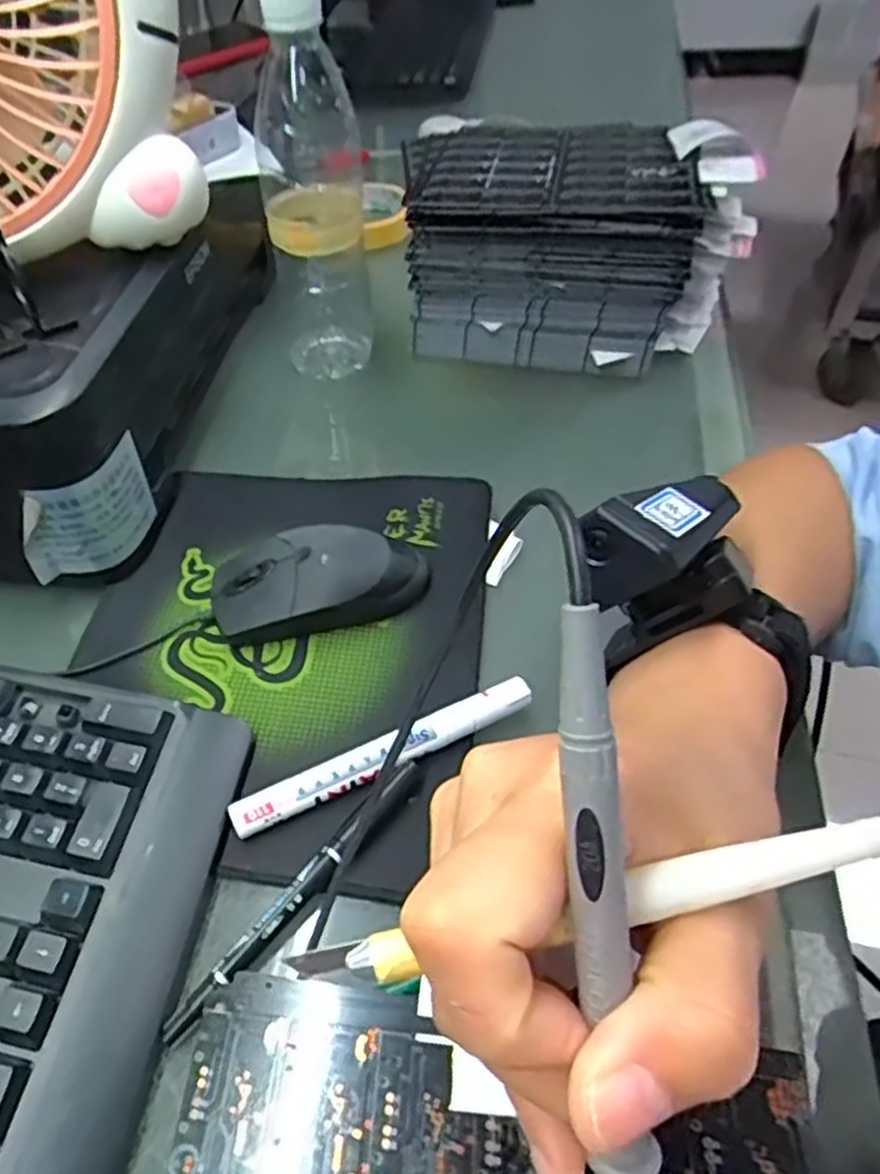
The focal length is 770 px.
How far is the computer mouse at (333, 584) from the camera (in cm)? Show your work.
Opposite edges: (211, 599), (425, 557)
Actual size parallel to the image plane ≈ 11.4 cm
Apparent size = √((425 - 211)² + (599 - 557)²) = 218 px
Depth = focal length · actual size / apparent size = 770 · 11.4 / 218 = 40.3 cm
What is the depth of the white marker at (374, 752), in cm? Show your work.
Opposite edges: (231, 824), (529, 688)
Actual size parallel to the image plane ≈ 14.4 cm
Apparent size = √((529 - 231)² + (824 - 688)²) = 328 px
Depth = focal length · actual size / apparent size = 770 · 14.4 / 328 = 33.8 cm
